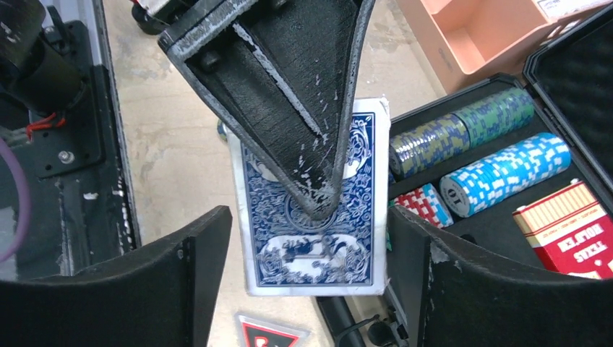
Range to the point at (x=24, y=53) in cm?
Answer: Looks like 27.1 cm.
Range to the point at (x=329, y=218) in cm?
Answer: Looks like 13.8 cm.
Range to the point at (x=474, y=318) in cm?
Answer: Looks like 7.0 cm.
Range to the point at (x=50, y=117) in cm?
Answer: Looks like 34.4 cm.
